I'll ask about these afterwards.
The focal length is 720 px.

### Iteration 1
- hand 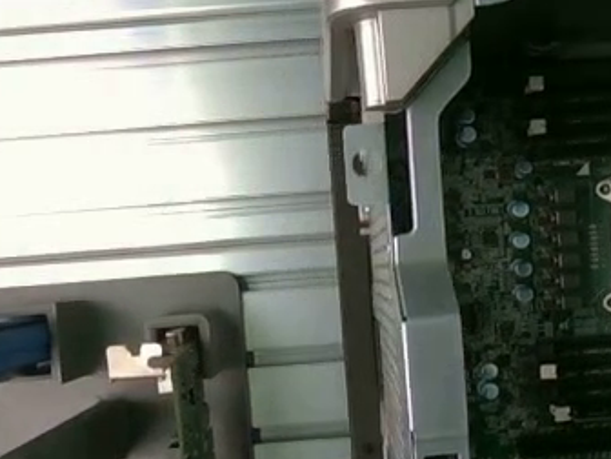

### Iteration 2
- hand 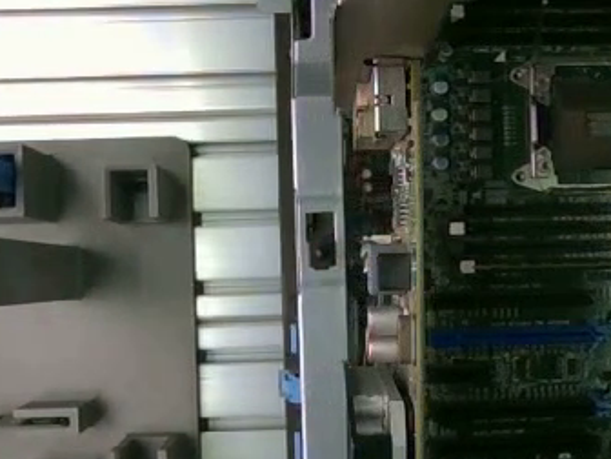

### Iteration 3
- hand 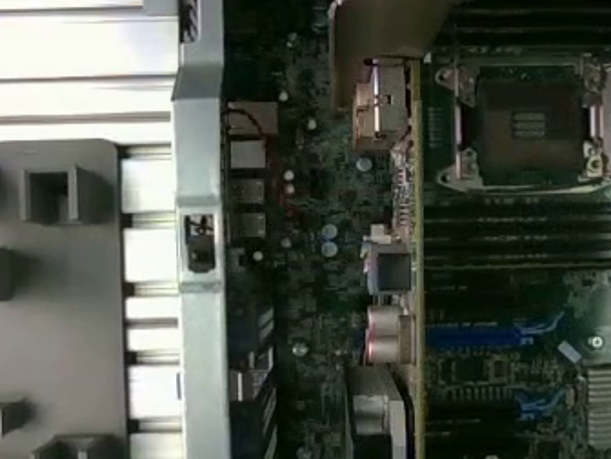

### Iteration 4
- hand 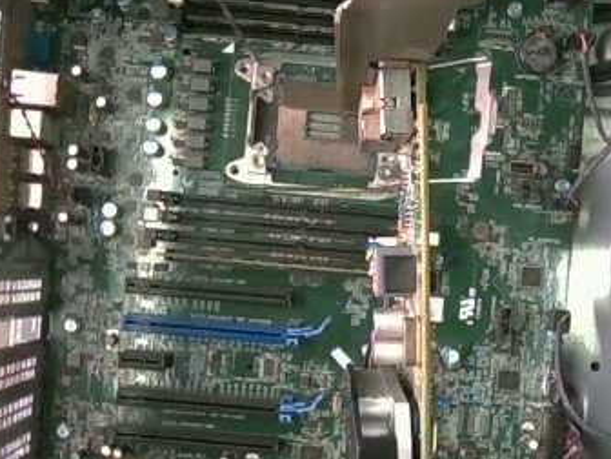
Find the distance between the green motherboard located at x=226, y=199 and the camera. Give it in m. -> approximately 0.398 m
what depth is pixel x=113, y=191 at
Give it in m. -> approximately 0.403 m
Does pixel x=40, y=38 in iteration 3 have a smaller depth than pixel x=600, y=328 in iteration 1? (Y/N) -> N
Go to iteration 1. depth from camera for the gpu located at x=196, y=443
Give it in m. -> approximately 0.307 m
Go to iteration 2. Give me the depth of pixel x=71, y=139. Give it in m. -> approximately 0.425 m
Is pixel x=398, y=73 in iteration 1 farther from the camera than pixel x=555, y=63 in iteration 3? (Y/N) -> N
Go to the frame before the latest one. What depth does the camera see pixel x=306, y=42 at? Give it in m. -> approximately 0.403 m
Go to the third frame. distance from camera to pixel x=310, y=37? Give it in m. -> approximately 0.403 m
